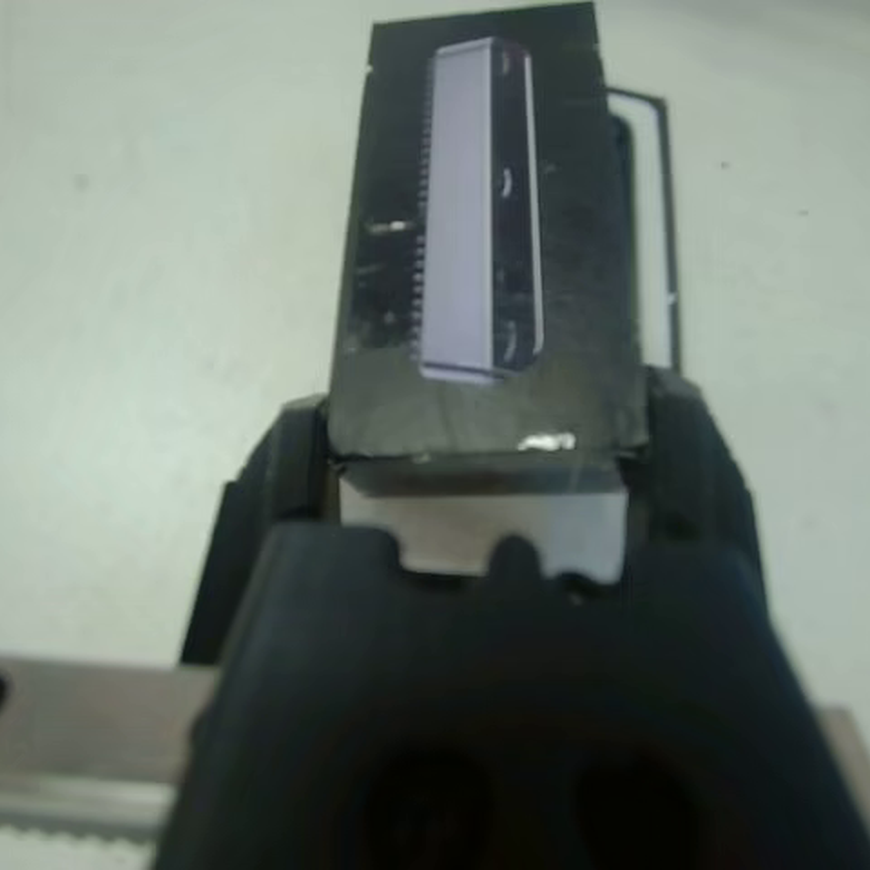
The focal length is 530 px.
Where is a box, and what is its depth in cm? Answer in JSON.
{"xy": [486, 376], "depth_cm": 9.0}
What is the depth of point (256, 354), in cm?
14.2
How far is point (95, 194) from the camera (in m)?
0.154
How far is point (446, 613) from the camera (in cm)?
5.1
